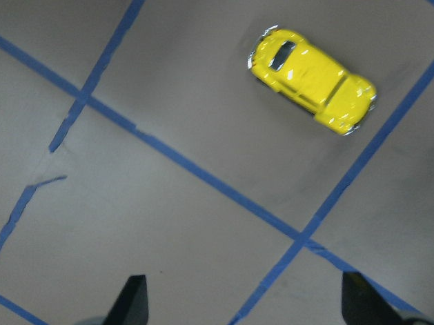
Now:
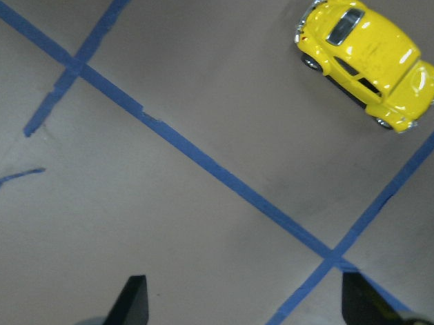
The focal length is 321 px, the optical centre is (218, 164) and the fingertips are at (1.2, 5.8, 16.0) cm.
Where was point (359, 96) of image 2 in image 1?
[306, 107]
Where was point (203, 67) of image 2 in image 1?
[179, 91]
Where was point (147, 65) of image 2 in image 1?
[136, 92]
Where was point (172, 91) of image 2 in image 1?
[158, 111]
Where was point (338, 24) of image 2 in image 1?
[277, 54]
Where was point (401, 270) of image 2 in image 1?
[363, 249]
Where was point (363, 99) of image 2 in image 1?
[309, 110]
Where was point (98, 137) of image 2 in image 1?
[104, 150]
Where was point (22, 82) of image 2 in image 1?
[44, 112]
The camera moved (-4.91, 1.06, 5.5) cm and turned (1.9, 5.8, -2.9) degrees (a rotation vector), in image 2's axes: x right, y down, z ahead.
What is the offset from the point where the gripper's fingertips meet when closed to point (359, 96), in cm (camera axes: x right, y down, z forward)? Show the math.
Match in image 1: (306, 107)
Lens distortion: small
Without the rotation = (306, 107) rotated by (-1.9, -5.8, 2.9) degrees = (274, 123)
Disparity in x = 274 − 359 = -85 px
Pixels from centre = 274 − 218 = 56 px
Depth = (focal length × move right − pixels from centre × move ahead) ÷ disparity = (321 × (-4.91) − 56 × 5.5) ÷ (-85) = (-1576.11 − 308) ÷ (-85) = -1884.11 ÷ (-85) = 22.2 cm
Right of the camera = (x − centre x) × depth ÷ focal length = (359 − 218) × 22.2 ÷ 321 = 9.8 cm
Down from the camera = (y − centre y) × depth ÷ focal length = (96 − 164) × 22.2 ÷ 321 = -4.7 cm
From the fingertips = (right, down, depth) − fingertips = (9.8, -4.7, 22.2) − (1.2, 5.8, 16.0) = (8.6, -10.5, 6.2) cm
If I closed now, would that point be between the fingertips? no
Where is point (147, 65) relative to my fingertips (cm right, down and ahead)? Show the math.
Match in image 1: (136, 92)
Lens distortion: small
Without the rotation = (136, 92) rotated by (-1.9, -5.8, 2.9) degrees = (105, 96)
Disparity in x = 105 − 147 = -42 px
Pixels from centre = 105 − 218 = -113 px
Depth = (focal length × move right − pixels from centre × move ahead) ÷ disparity = (321 × (-4.91) − (-113) × 5.5) ÷ (-42) = (-1576.11 − (-621.5)) ÷ (-42) = -954.61 ÷ (-42) = 22.7 cm
Right of the camera = (x − centre x) × depth ÷ focal length = (147 − 218) × 22.7 ÷ 321 = -5.0 cm
Down from the camera = (y − centre y) × depth ÷ focal length = (65 − 164) × 22.7 ÷ 321 = -7.0 cm
From the fingertips = (right, down, depth) − fingertips = (-5.0, -7.0, 22.7) − (1.2, 5.8, 16.0) = (-6.2, -12.8, 6.7) cm
If I closed now, would that point be between the fingertips? no
